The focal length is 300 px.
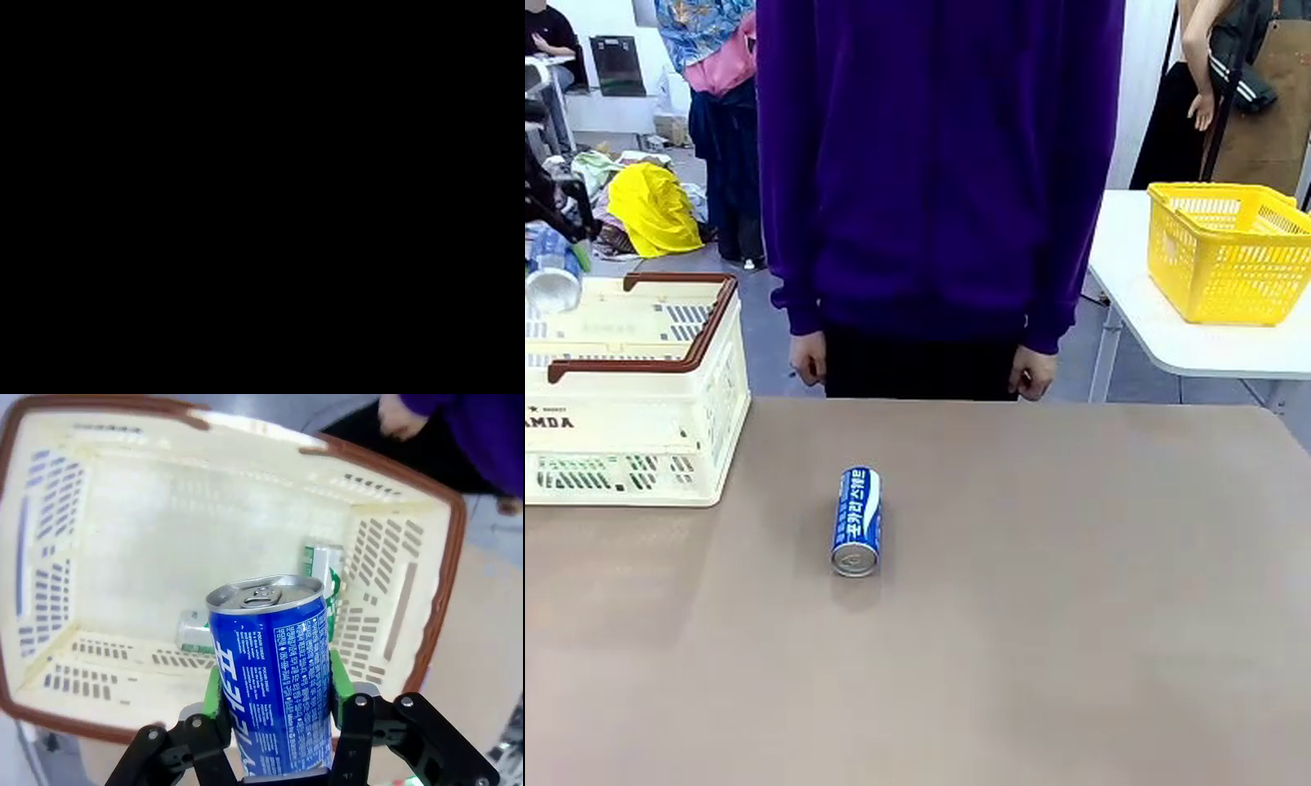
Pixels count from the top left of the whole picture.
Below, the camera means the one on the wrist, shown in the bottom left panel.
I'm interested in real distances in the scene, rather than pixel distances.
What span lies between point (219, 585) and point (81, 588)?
19.2 cm

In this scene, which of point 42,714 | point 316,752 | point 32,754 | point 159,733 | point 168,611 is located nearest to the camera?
point 159,733

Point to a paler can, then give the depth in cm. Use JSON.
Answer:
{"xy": [194, 632], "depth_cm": 35.9}

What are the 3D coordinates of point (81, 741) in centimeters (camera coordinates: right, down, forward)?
(-30.8, 24.9, 39.4)

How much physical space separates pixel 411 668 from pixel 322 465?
198 mm

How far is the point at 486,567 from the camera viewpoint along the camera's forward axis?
48.3 centimetres

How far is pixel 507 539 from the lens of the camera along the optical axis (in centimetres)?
156.4

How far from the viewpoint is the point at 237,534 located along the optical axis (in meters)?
0.377

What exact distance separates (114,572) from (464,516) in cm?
40.0

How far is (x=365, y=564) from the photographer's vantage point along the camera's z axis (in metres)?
0.356

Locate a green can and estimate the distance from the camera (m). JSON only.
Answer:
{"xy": [325, 569], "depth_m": 0.367}

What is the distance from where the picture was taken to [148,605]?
1.231 ft

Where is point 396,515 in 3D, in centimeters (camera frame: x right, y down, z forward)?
(15.0, -8.8, 30.0)

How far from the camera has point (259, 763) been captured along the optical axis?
0.372 feet

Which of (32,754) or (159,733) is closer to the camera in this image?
(159,733)

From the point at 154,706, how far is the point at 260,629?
197 mm

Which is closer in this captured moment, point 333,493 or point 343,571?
point 333,493

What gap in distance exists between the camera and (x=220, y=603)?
11.2cm

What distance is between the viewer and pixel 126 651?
0.337 m
